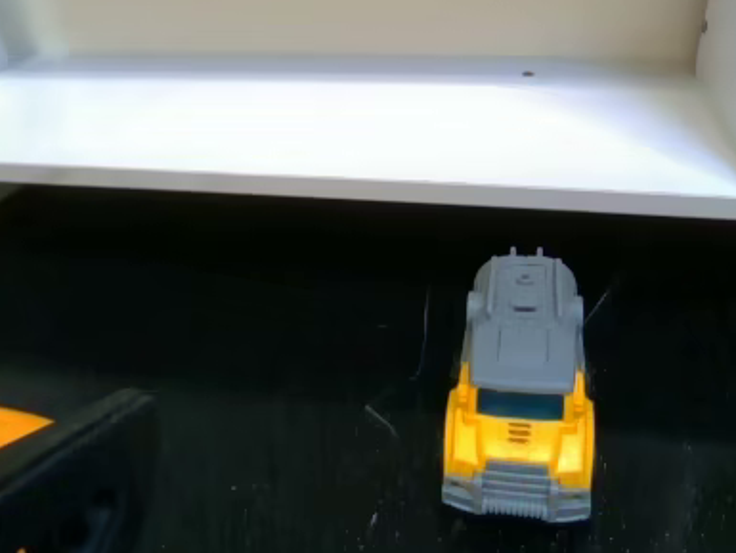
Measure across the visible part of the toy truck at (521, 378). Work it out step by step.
Physical size ≈ 10.8 cm
Opposite edges: (516, 516), (526, 258)
Size in the image = √((526 - 516)² + (516 - 258)²) = 258 px
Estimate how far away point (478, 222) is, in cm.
44.2
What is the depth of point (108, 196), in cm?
50.0
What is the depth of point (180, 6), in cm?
48.0
